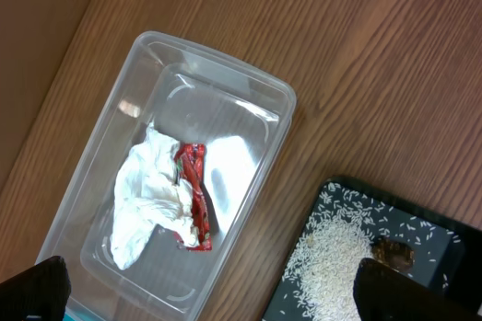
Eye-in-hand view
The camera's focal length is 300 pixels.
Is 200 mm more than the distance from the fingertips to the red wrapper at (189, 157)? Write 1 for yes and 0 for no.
0
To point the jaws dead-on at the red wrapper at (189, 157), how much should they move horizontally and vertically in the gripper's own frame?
left: 29 mm; down: 82 mm
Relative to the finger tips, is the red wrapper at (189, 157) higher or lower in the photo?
higher
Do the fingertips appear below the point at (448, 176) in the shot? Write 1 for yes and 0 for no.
1
